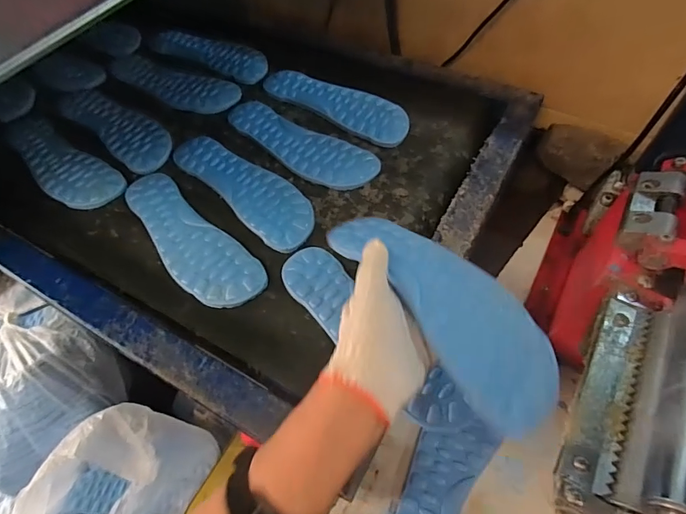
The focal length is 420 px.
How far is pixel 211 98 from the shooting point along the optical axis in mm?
668

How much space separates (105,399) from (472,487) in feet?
2.22

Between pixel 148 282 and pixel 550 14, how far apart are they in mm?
617

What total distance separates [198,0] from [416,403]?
2.695ft

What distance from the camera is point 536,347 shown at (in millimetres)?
323

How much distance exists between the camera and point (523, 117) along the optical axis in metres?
0.59

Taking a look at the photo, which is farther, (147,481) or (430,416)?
(147,481)

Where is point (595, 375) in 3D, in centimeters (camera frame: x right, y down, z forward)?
(18.5, 8.7, 31.0)

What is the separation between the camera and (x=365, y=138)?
0.60 metres

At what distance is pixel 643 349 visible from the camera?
1.027 feet

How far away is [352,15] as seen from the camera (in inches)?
27.97

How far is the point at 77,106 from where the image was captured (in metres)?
0.69

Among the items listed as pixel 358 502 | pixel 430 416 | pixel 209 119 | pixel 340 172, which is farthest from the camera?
pixel 209 119

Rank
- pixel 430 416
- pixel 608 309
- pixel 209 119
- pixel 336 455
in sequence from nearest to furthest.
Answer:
pixel 336 455 → pixel 608 309 → pixel 430 416 → pixel 209 119

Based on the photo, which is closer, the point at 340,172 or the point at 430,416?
the point at 430,416

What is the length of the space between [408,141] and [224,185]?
0.858ft

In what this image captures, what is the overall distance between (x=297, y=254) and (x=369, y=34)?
1.440ft

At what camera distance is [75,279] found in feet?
1.64

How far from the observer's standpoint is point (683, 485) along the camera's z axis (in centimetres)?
22.7

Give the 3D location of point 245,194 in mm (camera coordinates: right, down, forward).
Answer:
(-127, -82, 552)

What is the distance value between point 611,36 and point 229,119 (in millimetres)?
527

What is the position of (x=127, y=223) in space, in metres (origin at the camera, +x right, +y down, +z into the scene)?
(-0.279, -0.044, 0.548)

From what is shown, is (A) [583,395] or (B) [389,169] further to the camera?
(B) [389,169]
